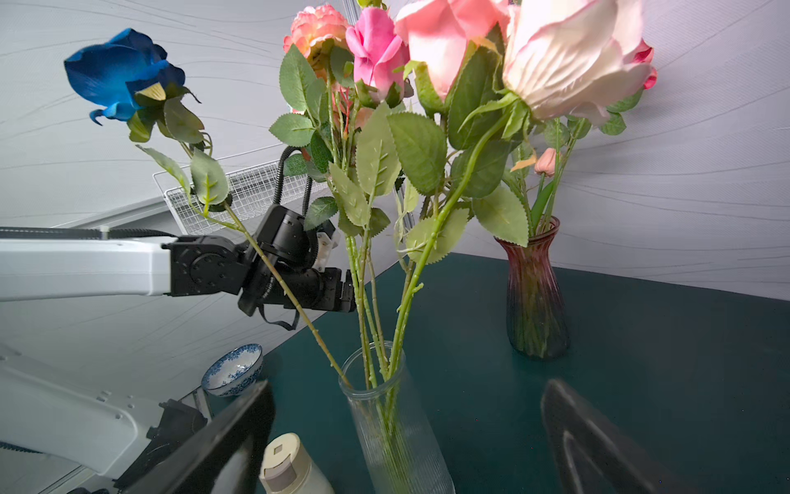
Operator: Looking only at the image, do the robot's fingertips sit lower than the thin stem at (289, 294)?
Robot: Yes.
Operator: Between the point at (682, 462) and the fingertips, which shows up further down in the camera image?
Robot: The point at (682, 462).
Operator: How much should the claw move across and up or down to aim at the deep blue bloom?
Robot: Left 194 millimetres; up 100 millimetres.
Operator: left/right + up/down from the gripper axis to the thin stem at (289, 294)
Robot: Left 140 millimetres; down 118 millimetres.
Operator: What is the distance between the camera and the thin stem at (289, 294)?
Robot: 333 millimetres.
